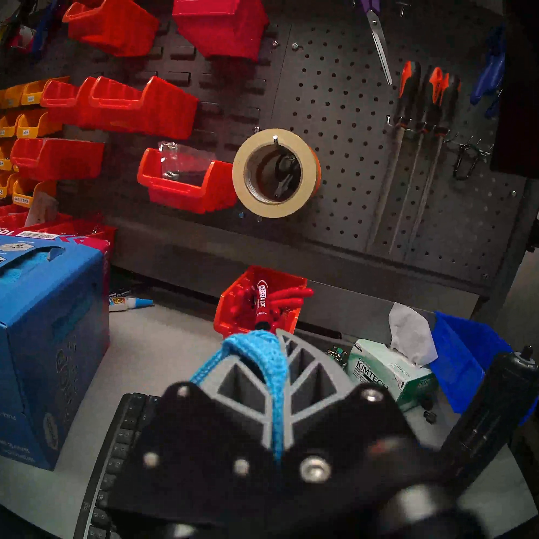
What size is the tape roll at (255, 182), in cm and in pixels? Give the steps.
Real size: about 11.5 cm
Edges: (243, 204), (305, 142)
Size in the image = sqrt((305 - 243)^2 + (204 - 142)^2) = 88 px
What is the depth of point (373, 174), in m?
0.43
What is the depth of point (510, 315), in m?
0.55
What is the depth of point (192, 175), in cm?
38.8
